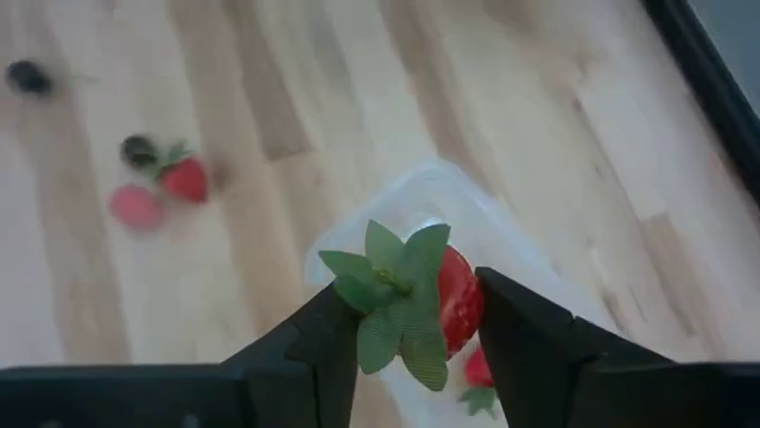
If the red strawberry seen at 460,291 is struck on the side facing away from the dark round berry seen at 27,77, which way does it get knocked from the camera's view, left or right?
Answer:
left
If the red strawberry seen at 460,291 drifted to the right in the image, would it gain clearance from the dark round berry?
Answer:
yes
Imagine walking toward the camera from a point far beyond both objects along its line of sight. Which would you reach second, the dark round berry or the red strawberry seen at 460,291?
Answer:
the red strawberry
